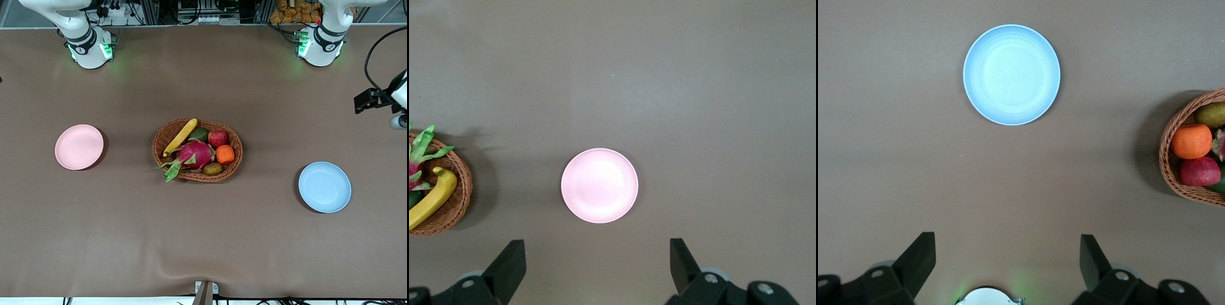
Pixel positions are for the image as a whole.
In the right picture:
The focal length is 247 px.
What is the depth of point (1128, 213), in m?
0.617
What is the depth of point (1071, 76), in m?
0.525
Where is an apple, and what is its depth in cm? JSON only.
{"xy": [1200, 171], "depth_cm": 49.3}
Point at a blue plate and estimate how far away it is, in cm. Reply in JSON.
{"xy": [1012, 74], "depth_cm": 52.2}
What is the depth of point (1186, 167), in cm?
51.2
